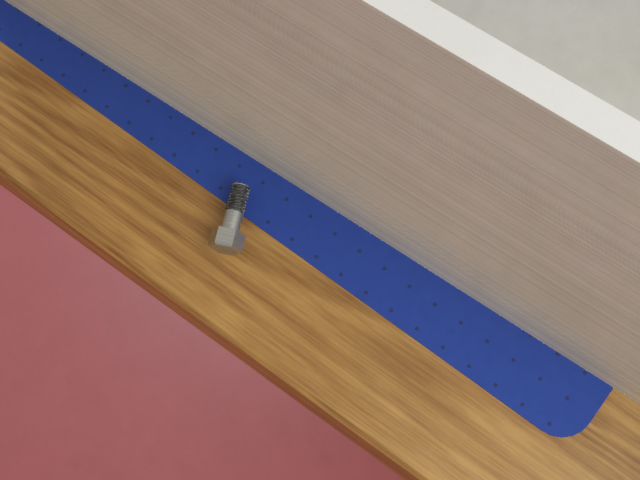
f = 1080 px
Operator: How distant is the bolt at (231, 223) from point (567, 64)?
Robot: 0.162 m
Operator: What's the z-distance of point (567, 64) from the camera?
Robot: 0.468 m
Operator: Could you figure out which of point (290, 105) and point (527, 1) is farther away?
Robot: point (527, 1)
